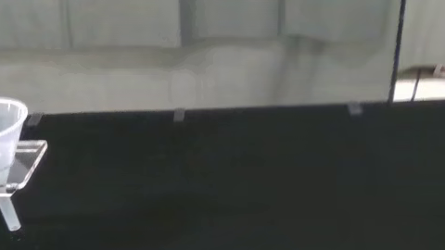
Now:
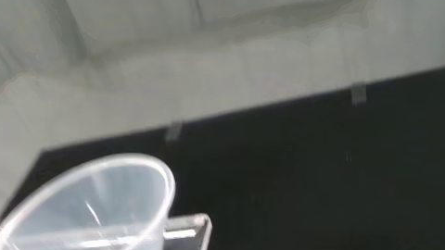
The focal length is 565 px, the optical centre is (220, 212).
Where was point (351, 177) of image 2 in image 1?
[160, 165]
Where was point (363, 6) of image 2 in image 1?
[202, 57]
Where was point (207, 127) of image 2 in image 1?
[62, 121]
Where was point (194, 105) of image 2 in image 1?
[57, 111]
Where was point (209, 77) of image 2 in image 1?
[74, 90]
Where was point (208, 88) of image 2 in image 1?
[71, 99]
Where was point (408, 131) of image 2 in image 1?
[204, 142]
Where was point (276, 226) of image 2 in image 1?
[101, 190]
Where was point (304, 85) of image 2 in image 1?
[152, 111]
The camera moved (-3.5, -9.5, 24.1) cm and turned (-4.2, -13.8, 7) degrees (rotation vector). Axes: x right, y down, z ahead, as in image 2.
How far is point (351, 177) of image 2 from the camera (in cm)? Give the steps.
Match in image 1: (160, 165)
Lens distortion: small
Without the rotation = (160, 165) rotated by (4.2, 13.8, -7) degrees = (289, 122)
Shift in x = 289 − 351 = -62 px
Pixels from centre = 289 − 220 = 69 px
Depth = (focal length × move right − pixels from centre × move ahead) / shift = (565 × (-3.5) − 69 × 24.1) / (-62) = (-1977.5 − 1662.9) / (-62) = -3640.4 / (-62) = 58.7 cm
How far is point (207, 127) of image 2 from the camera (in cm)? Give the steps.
Match in image 1: (62, 121)
Lens distortion: small
Without the rotation = (62, 121) rotated by (4.2, 13.8, -7) degrees = (189, 94)
Shift in y = 94 − 127 = -33 px
Pixels from centre = 94 − 212 = -118 px
Depth = (focal length × move down − pixels from centre × move ahead) / shift = (565 × (-9.5) − (-118) × 24.1) / (-33) = (-5367.5 − (-2843.8)) / (-33) = -2523.7 / (-33) = 76.5 cm
